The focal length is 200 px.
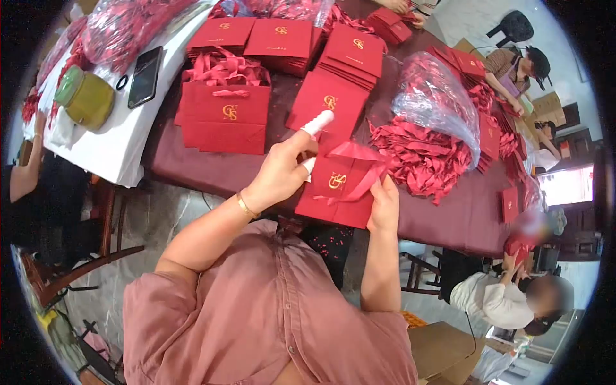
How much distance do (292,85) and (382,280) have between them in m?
0.43

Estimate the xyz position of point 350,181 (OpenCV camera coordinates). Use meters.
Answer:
(0.071, -0.017, 0.322)

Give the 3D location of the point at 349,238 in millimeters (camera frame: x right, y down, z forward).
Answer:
(135, 150, 610)

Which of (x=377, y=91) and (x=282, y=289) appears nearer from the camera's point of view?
(x=282, y=289)

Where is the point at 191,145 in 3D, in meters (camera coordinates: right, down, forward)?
(-0.240, -0.096, 0.346)

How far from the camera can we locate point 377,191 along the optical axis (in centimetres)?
30.7

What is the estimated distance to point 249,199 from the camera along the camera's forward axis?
10.22 inches

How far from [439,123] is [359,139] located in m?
0.21

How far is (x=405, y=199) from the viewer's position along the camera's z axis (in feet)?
1.48

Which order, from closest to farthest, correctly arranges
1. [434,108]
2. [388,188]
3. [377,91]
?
[388,188], [434,108], [377,91]

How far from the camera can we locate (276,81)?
38.7cm

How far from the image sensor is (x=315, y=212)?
31.6 cm

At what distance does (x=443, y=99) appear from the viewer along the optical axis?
36.9cm

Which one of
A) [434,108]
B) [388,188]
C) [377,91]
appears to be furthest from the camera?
[377,91]

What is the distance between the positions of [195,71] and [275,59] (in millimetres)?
186

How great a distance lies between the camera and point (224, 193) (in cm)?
39.1

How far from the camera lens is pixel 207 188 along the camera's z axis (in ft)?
1.26

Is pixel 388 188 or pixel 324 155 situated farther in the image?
pixel 388 188

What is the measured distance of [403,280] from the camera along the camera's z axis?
1.27m

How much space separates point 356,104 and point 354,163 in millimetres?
170

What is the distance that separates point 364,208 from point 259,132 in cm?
23.3

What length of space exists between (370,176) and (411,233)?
242 mm

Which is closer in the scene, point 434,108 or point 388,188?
point 388,188
